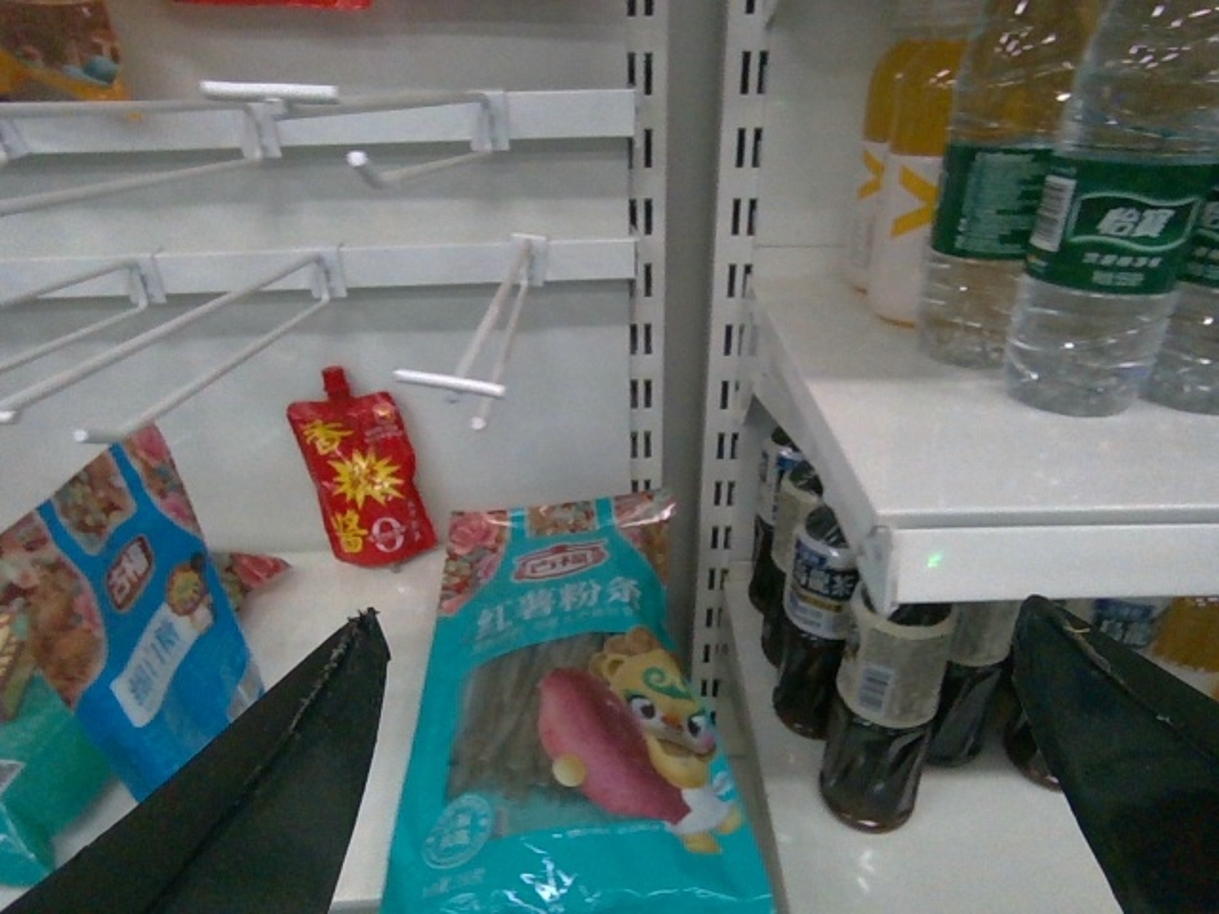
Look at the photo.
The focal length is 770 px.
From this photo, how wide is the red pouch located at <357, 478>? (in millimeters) 89
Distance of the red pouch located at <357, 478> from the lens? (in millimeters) 643
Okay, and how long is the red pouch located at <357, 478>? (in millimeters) 176
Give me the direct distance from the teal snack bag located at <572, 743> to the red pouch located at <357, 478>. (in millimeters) 320
